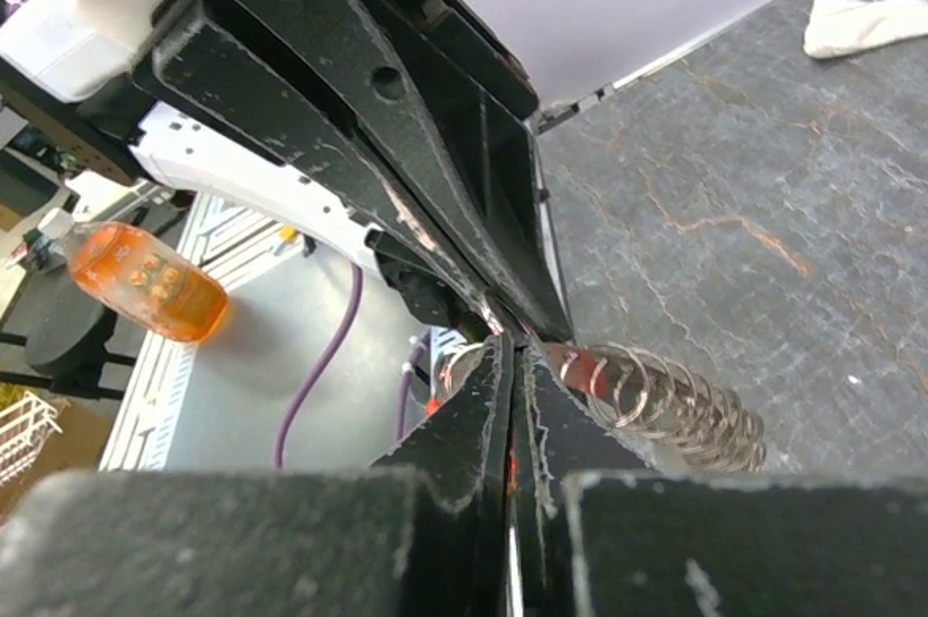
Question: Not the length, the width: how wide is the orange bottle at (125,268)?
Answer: Looks like 8.9 centimeters.

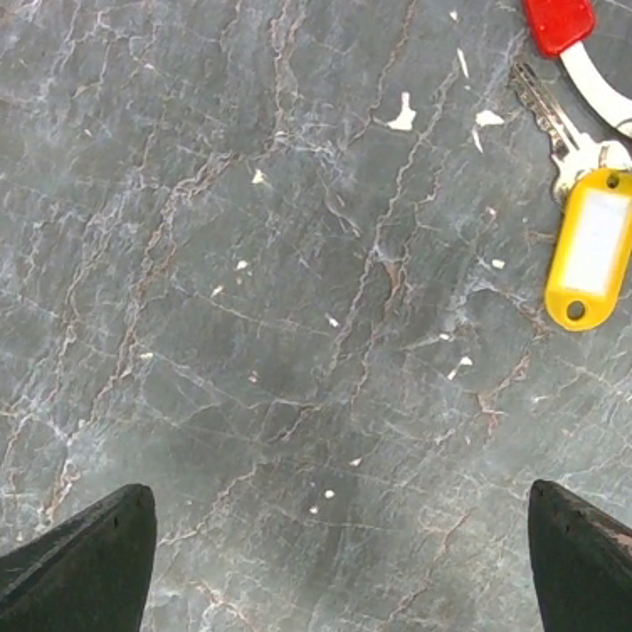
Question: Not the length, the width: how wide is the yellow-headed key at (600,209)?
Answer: Looks like 2.2 centimeters.

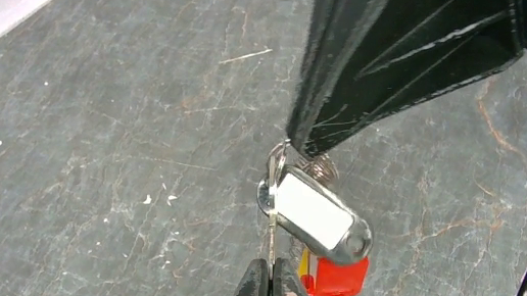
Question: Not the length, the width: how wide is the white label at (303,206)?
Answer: Looks like 1.4 centimeters.

